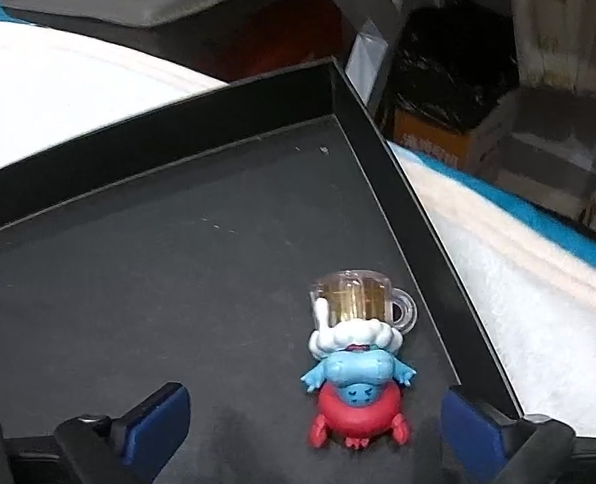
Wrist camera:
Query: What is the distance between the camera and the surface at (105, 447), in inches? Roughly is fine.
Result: The distance between the lens and the surface at (105, 447) is 3 in.
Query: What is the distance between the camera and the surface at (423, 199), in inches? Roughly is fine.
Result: The distance between the lens and the surface at (423, 199) is 8 in.
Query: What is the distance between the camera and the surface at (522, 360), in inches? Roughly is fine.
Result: The distance between the lens and the surface at (522, 360) is 6 in.
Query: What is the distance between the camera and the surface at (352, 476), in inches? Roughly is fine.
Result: The distance between the lens and the surface at (352, 476) is 6 in.
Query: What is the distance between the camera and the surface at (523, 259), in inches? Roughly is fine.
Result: The distance between the lens and the surface at (523, 259) is 7 in.
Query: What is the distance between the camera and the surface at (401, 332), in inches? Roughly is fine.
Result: The distance between the lens and the surface at (401, 332) is 6 in.
